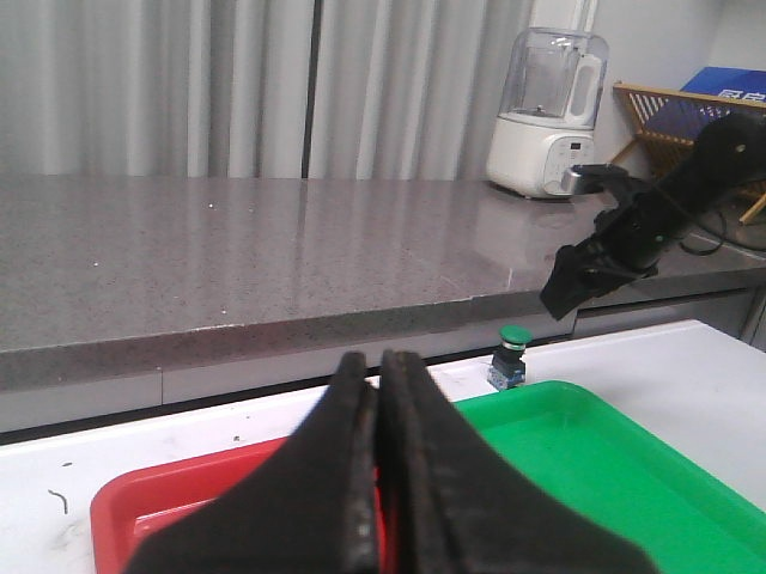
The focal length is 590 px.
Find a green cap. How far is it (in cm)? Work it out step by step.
Position in the image: (511, 334)
Edge pixels: (500, 335), (532, 335)
Apparent span = 532 - 500 = 32 px
Real span: about 4.0 cm
Distance from the camera = focal length * real span / apparent span = 590 * 4.0 / 32 = 73.8 cm
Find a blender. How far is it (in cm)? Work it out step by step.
Position in the image: (552, 95)
Edge pixels: (535, 196), (558, 29)
Apparent span = sqrt((558 - 535)^2 + (196 - 29)^2) = 169 px
Real span: about 36.1 cm
Distance from the camera = focal length * real span / apparent span = 590 * 36.1 / 169 = 126.0 cm
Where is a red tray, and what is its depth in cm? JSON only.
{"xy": [145, 499], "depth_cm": 47.6}
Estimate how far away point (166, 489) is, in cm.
48.4
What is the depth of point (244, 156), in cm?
121.9
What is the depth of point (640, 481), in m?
0.595
